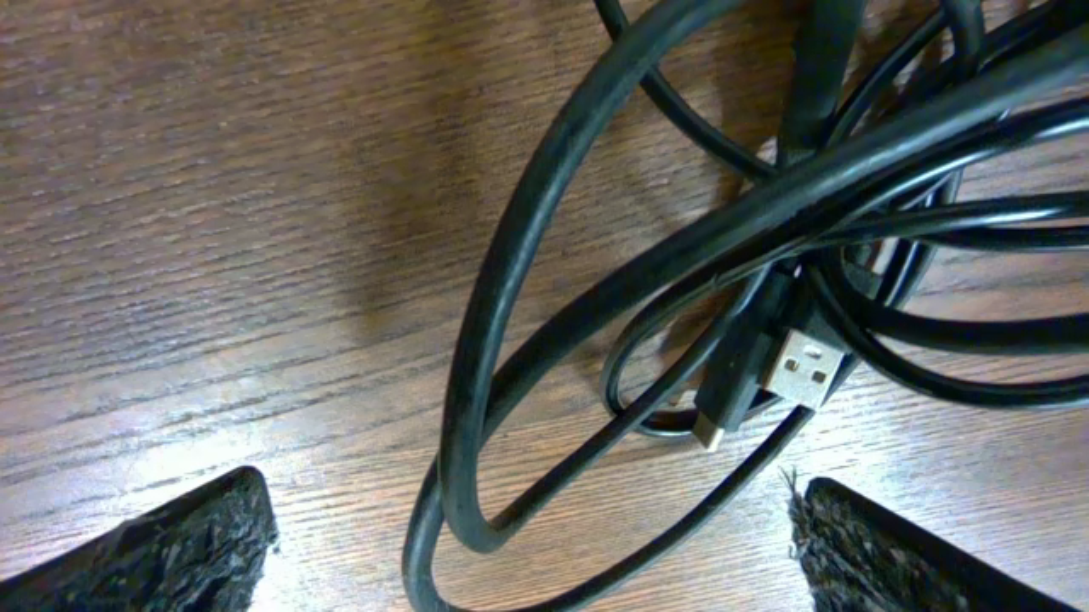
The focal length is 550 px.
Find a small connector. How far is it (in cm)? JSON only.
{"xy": [800, 374], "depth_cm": 11.1}
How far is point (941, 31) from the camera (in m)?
0.099
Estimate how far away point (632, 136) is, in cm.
10.3
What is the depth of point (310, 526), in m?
0.131
